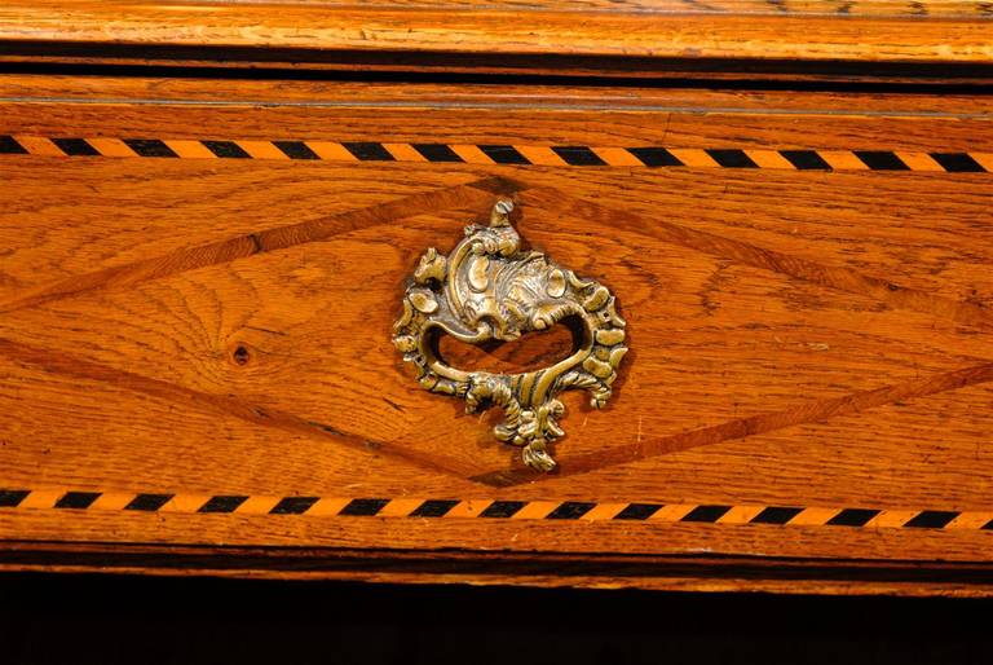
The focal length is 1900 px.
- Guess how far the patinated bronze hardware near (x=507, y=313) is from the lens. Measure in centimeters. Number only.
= 79.5
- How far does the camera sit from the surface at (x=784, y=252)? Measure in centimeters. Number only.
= 79.7
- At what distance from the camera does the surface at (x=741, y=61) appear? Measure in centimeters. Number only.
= 76.6
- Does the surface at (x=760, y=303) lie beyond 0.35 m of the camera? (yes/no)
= Yes
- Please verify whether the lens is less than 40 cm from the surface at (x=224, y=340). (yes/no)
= No
